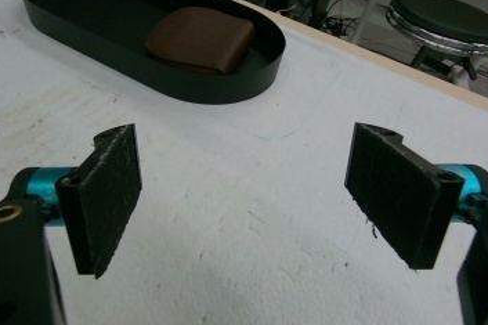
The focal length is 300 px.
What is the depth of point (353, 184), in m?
0.11
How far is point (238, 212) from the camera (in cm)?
19.0
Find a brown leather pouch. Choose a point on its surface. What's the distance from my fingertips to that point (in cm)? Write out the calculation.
Where the fingertips would meet: at (243, 176), depth ≈ 11.2 cm
Brown leather pouch: at (201, 39), depth ≈ 27.5 cm
Forward = object depth − fingertip depth = 27.5 − 11.2 = 16.3 cm
Right of the fingertips ≈ -2.6 cm
Down from the fingertips ≈ -11.6 cm
Total distance = √(forward² + right² + down²) = √(16.3² + (-2.6)² + (-11.6)²) = 20.2 cm
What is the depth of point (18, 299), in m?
0.05
